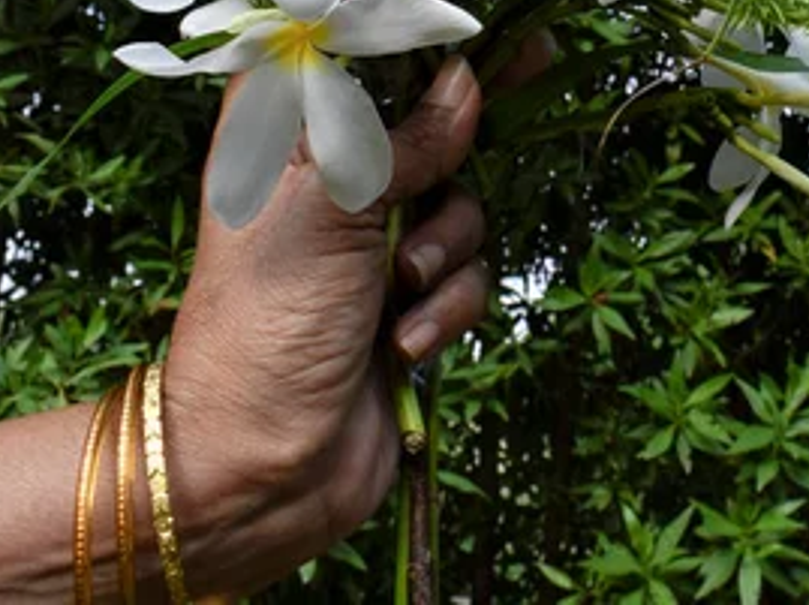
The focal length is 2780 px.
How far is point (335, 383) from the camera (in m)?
0.77
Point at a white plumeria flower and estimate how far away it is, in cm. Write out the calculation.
Pixel: (305, 91)
Endpoints: (215, 139), (458, 10)
Size in the image = sqrt((458 - 215)^2 + (139 - 10)^2) = 275 px
Physical size: about 6.9 cm
Distance = focal length * physical size / size in the image = 2780 * 6.9 / 275 = 69.8 cm
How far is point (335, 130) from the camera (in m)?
0.69
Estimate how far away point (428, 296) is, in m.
0.77
